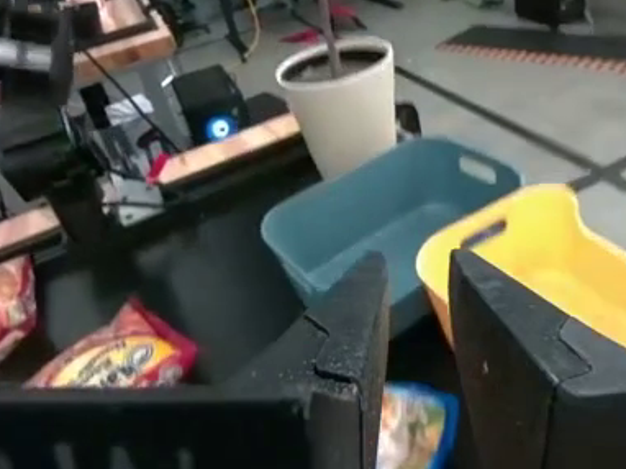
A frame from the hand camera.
**Question:** Could you tell me how far to the left or right the blue bin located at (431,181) is from the fingers?
**Answer:** Right by 4.2 centimeters

**Question:** how far away is the blue soy sauce packet located at (420,410) from the camera in this shot
**Answer:** 32.4 centimeters

**Question:** Determine the axial distance between the fingertips and the blue bin.
**Answer:** 40.9 centimeters

**Question:** Estimate the vertical offset, in the tool frame, from the end-effector axis to the blue soy sauce packet located at (420,410).
**Answer:** Down by 18.6 centimeters

